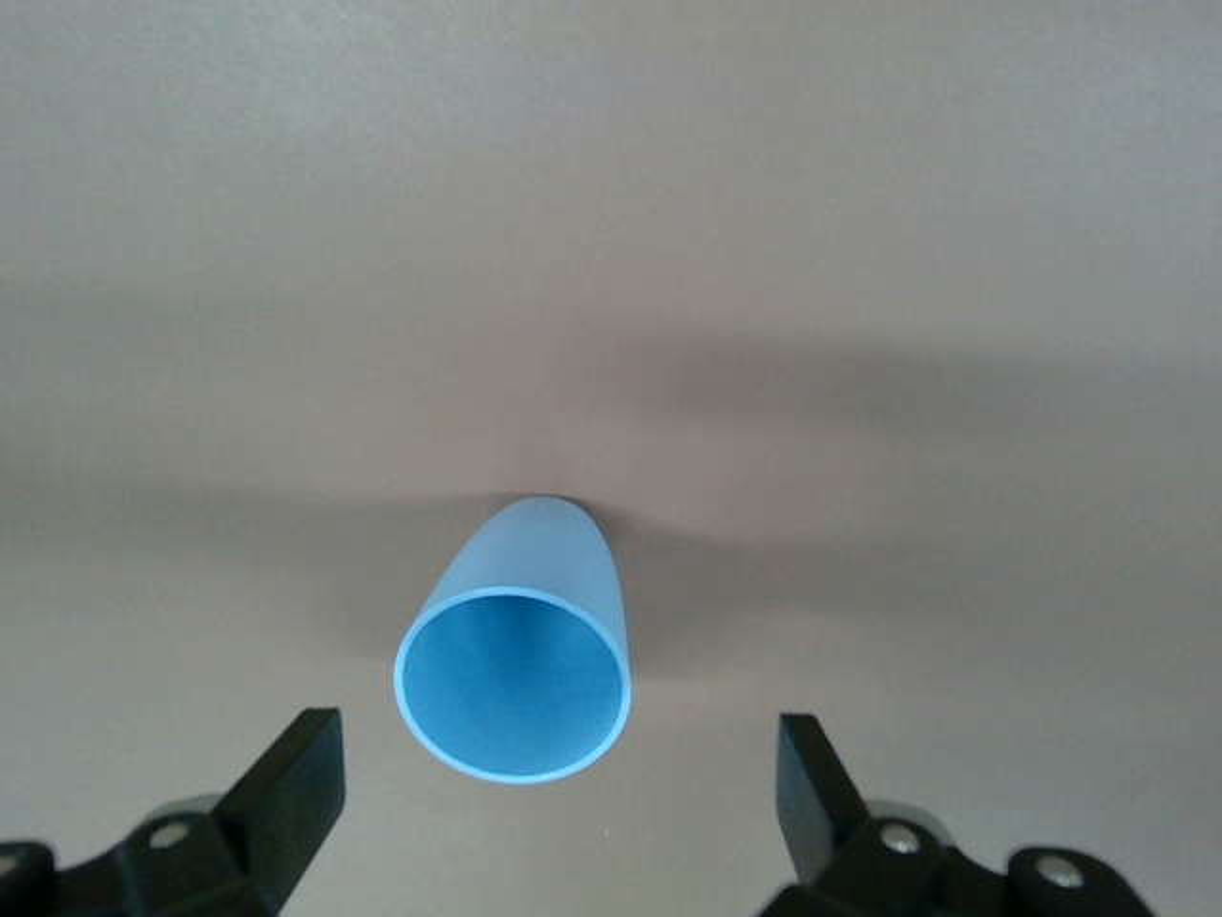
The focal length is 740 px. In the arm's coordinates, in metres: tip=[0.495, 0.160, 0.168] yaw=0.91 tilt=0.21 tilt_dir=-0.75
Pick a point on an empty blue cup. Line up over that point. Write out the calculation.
Empty blue cup: at (514, 660)
Going straight down, the gripper lands at: (594, 472)
Offset right in the image ≈ -0.033 m
Offset up in the image ≈ -0.068 m
Image right, in the arm's axes = (cos(yaw), sin(yaw)) = (cos(0.91), sin(0.91)) = (0.614, 0.790)
Image up, in the arm's axes = (-sin(yaw), cos(yaw)) = (-0.790, 0.614)
Move = offset right * image right + offset up * image up = -0.033 * (0.614, 0.790) + (-0.068) * (-0.790, 0.614) = (0.033, -0.068) m
New position = tip + move = (0.495, 0.160) + (0.033, -0.068) = (0.528, 0.092) m
Distance to move = sqrt(0.033^2 + (-0.068)^2) = 0.076 m
Lined up to begin with (within 0.02 m)? 0.076 >= 0.02, so no
